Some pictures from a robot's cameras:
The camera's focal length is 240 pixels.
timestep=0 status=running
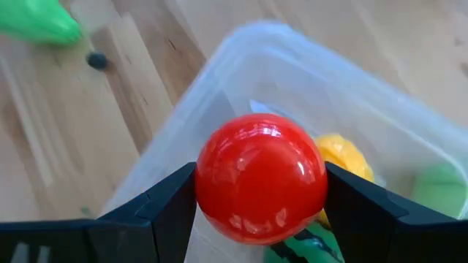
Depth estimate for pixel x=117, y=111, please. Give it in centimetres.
20.6 centimetres
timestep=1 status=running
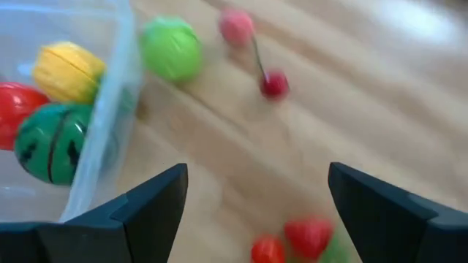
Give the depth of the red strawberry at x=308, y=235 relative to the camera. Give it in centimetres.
16.5 centimetres
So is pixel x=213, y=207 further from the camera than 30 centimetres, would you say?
No
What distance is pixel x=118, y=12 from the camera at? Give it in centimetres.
24.3 centimetres
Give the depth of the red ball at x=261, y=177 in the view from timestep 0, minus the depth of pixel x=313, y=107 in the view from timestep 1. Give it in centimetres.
-12.5 centimetres
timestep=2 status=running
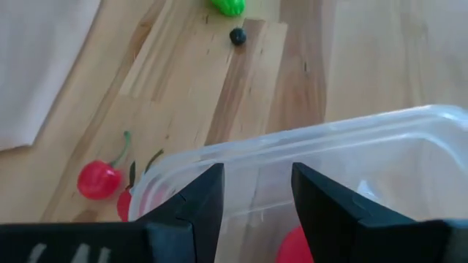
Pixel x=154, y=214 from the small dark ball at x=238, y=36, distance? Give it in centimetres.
19.1 centimetres
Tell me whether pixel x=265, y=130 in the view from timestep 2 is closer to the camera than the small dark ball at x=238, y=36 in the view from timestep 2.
Yes
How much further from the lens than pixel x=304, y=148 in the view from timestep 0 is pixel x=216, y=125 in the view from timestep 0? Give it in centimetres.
10.8 centimetres
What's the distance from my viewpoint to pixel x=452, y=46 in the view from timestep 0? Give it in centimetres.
19.1 centimetres
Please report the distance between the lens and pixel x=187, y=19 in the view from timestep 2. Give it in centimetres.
23.9 centimetres
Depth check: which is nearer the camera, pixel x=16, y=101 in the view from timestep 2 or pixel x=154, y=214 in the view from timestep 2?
Pixel x=154, y=214 in the view from timestep 2
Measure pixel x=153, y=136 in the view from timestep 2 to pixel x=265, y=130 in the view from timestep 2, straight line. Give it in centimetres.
8.9 centimetres
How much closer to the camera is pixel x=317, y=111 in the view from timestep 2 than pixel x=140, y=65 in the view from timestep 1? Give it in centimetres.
3.5 centimetres
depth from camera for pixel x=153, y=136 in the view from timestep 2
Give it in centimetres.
18.7 centimetres
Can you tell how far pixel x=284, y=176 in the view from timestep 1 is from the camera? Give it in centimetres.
19.5 centimetres
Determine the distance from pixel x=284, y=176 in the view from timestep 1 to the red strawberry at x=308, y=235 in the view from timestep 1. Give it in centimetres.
4.9 centimetres
